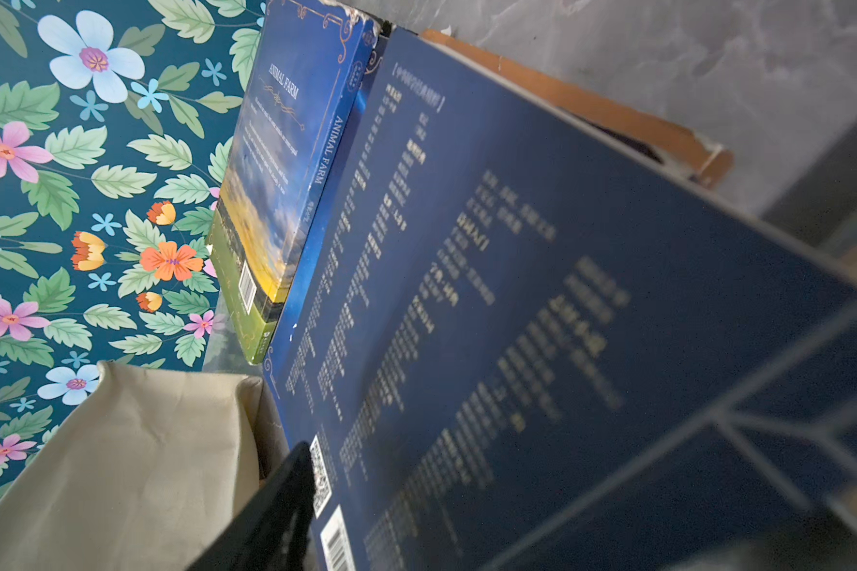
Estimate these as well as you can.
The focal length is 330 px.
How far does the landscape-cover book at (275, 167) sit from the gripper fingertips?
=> It measures 16.7 centimeters.
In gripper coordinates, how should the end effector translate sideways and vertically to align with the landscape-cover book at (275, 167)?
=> Move 8.1 centimeters to the left and 5.4 centimeters up.
